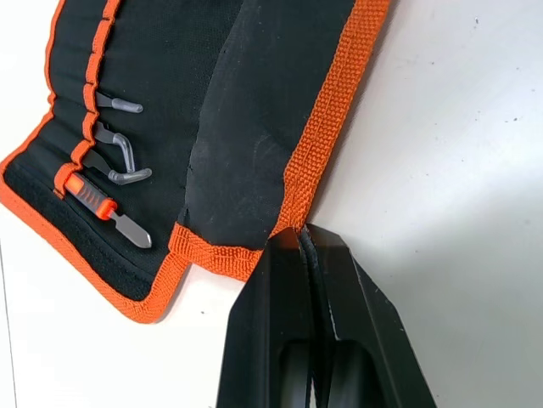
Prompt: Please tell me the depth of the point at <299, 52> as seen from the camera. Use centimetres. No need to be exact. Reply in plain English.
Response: The point at <299, 52> lies at roughly 10 cm from the camera.

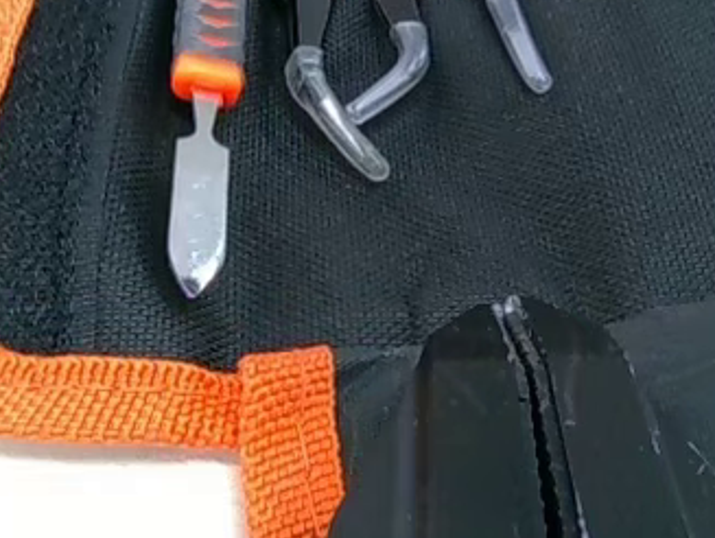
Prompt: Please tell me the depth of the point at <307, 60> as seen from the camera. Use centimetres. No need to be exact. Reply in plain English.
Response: The point at <307, 60> lies at roughly 13 cm from the camera.

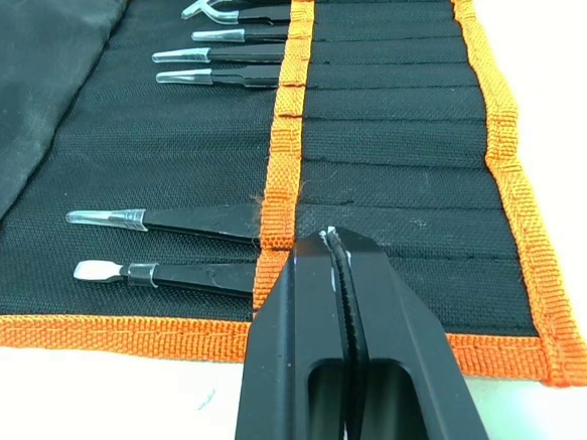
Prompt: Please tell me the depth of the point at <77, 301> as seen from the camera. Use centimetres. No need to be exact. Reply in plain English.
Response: The point at <77, 301> lies at roughly 11 cm from the camera.

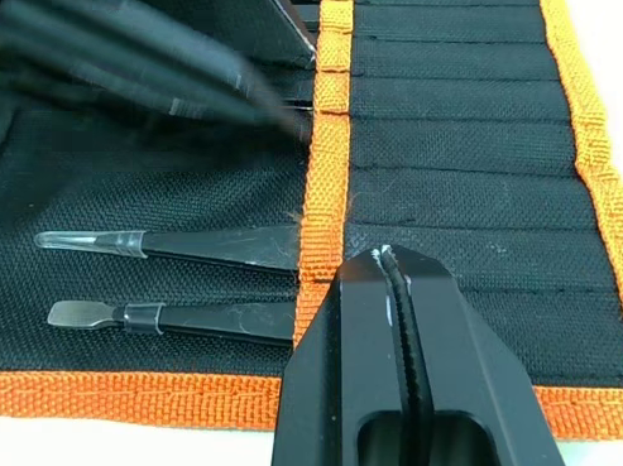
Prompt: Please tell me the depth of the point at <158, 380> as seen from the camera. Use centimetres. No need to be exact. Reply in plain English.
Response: The point at <158, 380> lies at roughly 10 cm from the camera.

